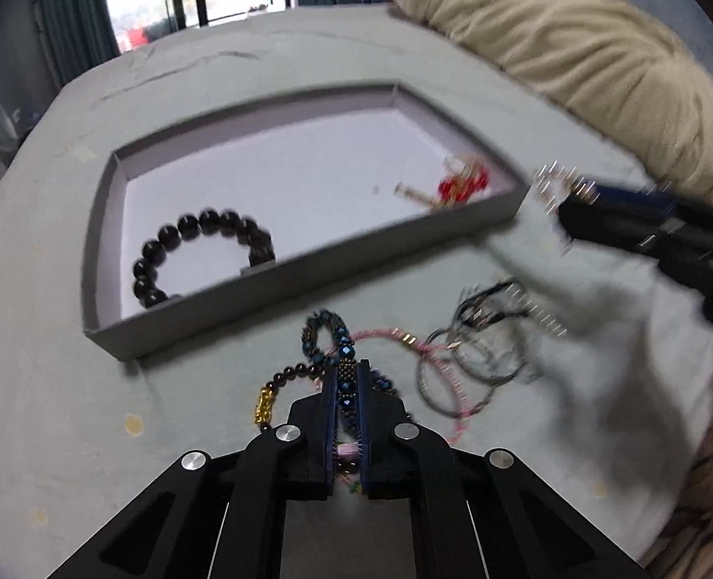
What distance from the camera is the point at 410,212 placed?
0.665ft

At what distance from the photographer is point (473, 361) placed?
148 mm

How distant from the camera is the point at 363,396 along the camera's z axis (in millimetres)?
96

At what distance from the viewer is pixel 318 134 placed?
0.249m

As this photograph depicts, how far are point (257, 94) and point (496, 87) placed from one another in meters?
0.383

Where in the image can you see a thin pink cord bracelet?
(457, 390)

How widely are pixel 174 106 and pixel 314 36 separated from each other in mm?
374

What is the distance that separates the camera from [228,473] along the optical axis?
63mm

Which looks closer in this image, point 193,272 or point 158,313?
point 158,313

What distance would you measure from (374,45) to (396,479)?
2.071 feet

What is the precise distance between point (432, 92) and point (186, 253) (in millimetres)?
343

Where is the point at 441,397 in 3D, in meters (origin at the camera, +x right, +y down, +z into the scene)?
(0.041, 0.052, 0.137)

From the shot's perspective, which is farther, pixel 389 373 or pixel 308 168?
pixel 308 168

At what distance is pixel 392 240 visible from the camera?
0.158 metres

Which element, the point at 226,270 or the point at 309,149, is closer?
the point at 226,270

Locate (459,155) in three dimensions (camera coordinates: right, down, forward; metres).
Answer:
(0.092, -0.119, 0.244)

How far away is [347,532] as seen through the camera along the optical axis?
0.099m

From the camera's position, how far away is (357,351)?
14.7 centimetres
